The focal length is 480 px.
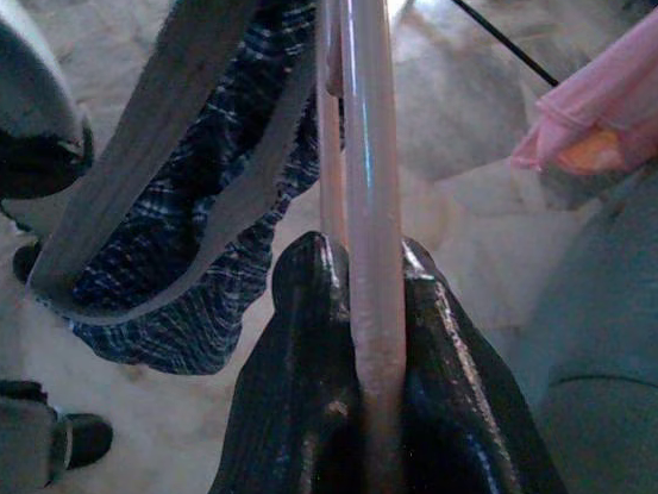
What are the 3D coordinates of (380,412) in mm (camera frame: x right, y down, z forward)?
(6, 21, 61)

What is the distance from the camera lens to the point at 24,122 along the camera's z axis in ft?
1.15

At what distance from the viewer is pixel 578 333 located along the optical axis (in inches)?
23.86

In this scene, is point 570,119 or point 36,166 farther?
point 570,119

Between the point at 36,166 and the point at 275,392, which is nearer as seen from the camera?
the point at 275,392

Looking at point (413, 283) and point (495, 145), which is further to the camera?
point (495, 145)

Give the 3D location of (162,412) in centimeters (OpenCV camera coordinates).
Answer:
(-24.2, 23.9, 70.1)

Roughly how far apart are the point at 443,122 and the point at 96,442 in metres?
0.88

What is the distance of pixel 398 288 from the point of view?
6.4cm

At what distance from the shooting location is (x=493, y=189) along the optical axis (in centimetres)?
102.7

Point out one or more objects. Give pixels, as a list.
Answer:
- pink hanger (368, 161)

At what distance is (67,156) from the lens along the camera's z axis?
0.41 meters

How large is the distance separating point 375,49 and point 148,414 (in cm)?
73.4

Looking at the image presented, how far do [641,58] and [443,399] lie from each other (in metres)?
0.78

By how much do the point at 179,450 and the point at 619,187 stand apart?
945 millimetres

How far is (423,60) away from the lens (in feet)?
3.62

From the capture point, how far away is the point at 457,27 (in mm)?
1182

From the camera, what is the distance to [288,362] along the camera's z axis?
5.9 centimetres
